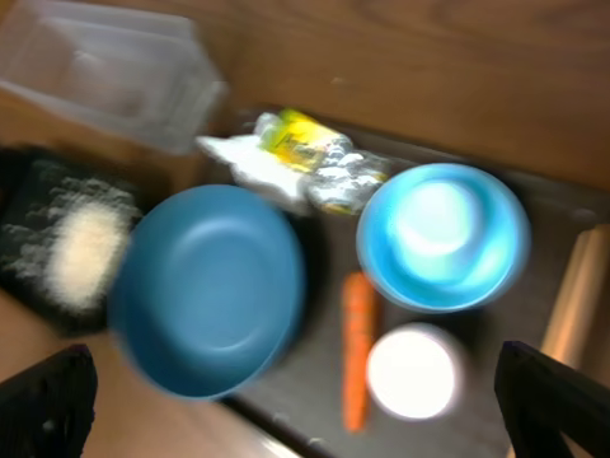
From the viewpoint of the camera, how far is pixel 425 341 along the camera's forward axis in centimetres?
27.9

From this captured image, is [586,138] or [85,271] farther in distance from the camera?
[85,271]

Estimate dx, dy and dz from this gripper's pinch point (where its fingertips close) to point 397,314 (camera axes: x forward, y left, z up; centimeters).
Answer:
(27.4, -8.6, -4.1)

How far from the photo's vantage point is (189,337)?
0.42 metres

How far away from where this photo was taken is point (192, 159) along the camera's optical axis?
49.2 cm

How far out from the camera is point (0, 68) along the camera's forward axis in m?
0.54

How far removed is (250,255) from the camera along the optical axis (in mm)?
426

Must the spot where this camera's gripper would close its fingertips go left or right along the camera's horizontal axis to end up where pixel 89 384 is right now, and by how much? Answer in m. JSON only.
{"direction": "left", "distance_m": 0.044}

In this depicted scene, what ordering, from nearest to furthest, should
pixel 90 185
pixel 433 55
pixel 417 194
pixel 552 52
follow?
1. pixel 417 194
2. pixel 552 52
3. pixel 433 55
4. pixel 90 185

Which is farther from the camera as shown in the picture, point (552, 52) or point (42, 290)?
point (42, 290)

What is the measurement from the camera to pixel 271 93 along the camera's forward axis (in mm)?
486

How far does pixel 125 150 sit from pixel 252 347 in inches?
12.47

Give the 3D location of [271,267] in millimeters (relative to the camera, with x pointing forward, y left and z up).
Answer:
(413, 34, -39)

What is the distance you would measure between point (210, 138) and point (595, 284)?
406 millimetres

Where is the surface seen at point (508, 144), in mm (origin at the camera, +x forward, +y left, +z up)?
(384, -186, 77)

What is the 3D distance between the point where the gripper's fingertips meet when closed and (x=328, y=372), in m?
0.29

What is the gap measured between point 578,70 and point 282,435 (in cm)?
42.7

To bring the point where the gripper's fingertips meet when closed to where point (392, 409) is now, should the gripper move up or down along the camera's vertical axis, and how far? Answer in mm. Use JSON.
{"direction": "down", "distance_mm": 84}

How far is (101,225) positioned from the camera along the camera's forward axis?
0.50 metres

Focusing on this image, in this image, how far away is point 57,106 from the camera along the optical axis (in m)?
0.47

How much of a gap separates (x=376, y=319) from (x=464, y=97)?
0.766ft

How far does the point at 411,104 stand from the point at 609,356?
0.28 m

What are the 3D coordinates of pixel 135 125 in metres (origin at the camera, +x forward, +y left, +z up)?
(0.410, 0.173, 0.105)

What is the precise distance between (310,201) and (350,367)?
0.17 metres

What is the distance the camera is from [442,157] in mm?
394

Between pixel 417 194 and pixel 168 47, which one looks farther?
pixel 168 47

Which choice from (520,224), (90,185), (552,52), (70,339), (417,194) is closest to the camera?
(417,194)
